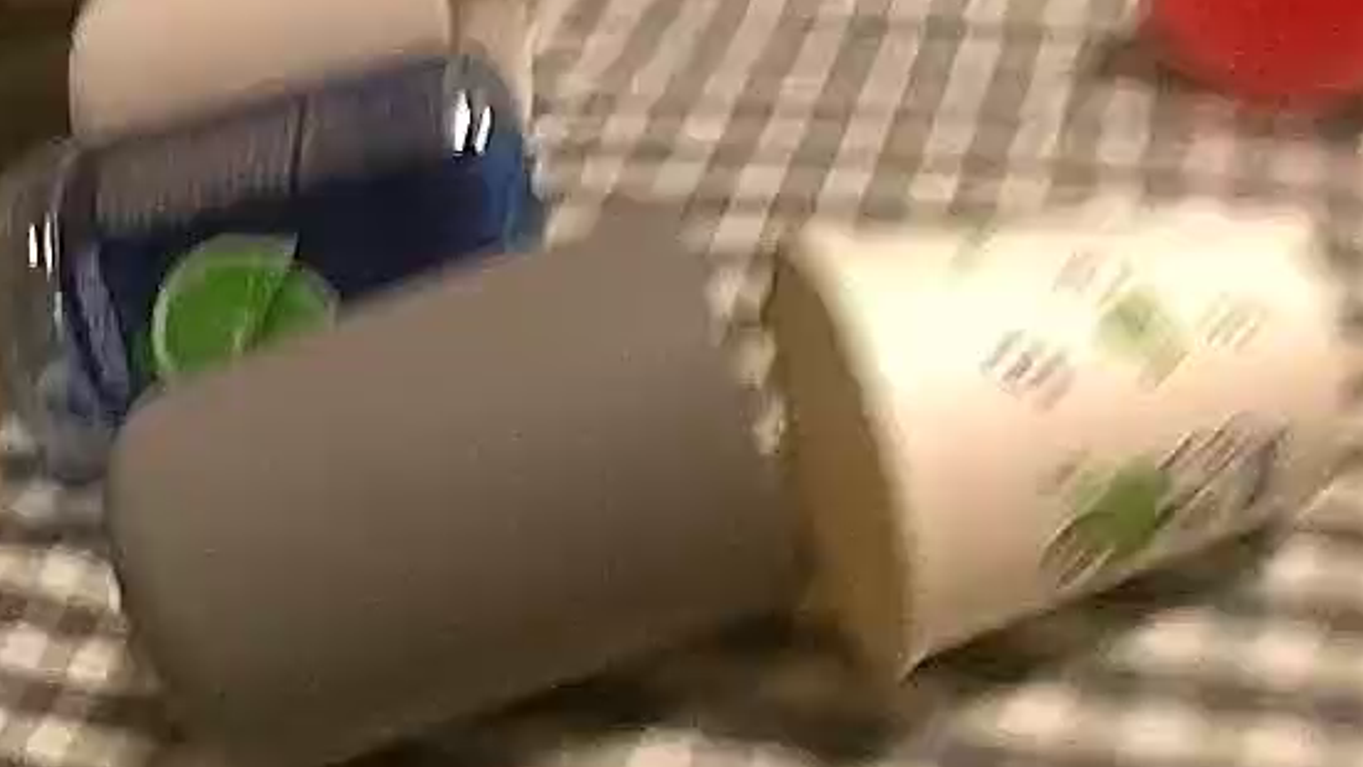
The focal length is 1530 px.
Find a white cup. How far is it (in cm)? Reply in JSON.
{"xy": [1025, 419], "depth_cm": 21.5}
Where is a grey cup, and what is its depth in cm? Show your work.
Pixel: (503, 486)
Edge pixels: (374, 304), (505, 702)
Size in the image = √((505 - 374)² + (702 - 304)²) = 419 px
True size ≈ 6.6 cm
Distance from the camera = focal length · true size / size in the image = 1530 · 6.6 / 419 = 24.1 cm
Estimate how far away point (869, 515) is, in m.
0.22
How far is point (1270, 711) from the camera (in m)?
0.24
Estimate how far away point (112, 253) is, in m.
0.27
